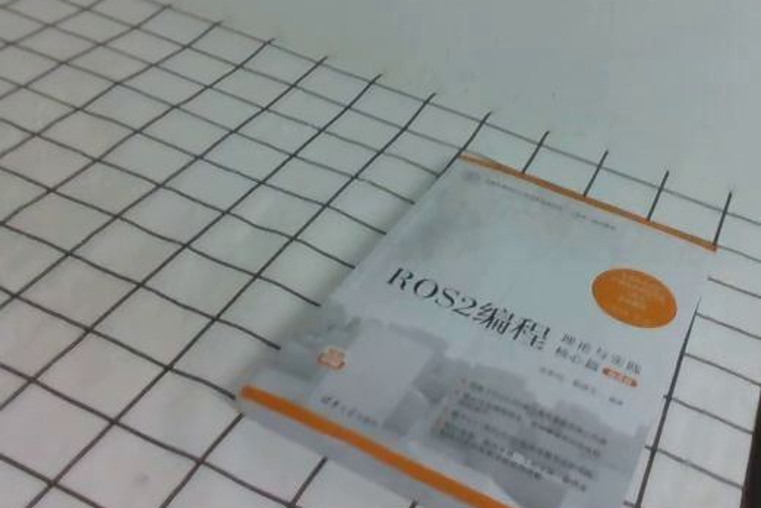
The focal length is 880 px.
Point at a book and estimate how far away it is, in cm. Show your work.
Position in the image: (499, 363)
Edges: (337, 290), (658, 415)
Span in pixels = √((658 − 337)² + (415 − 290)²) = 344 px
Actual span ≈ 18.8 cm
Distance from the camera = focal length × actual span / span in pixels = 880 × 18.8 / 344 = 48.1 cm
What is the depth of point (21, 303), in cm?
47.5
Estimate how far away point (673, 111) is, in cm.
65.7
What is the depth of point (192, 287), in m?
0.51
